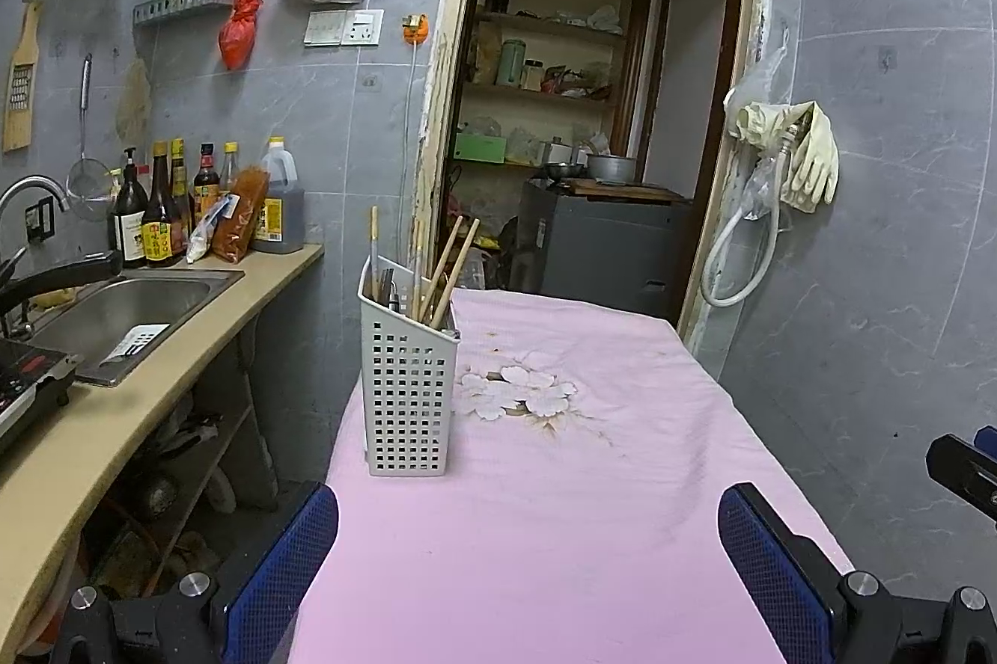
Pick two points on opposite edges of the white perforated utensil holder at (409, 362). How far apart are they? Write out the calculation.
Real span ≈ 7.2 cm
Edges: (361, 369), (455, 365)
Span in the image = √((455 − 361)² + (369 − 365)²) = 94 px
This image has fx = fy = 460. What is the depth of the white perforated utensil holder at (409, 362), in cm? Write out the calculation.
Distance from the camera = focal length × real span / span in the image = 460 × 7.2 / 94 = 35.2 cm
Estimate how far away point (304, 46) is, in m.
0.736
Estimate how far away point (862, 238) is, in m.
0.696
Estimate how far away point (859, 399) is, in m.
0.698
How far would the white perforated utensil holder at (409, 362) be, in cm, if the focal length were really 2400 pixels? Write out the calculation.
Distance from the camera = focal length × real span / span in the image = 2400 × 7.2 / 94 = 183.8 cm
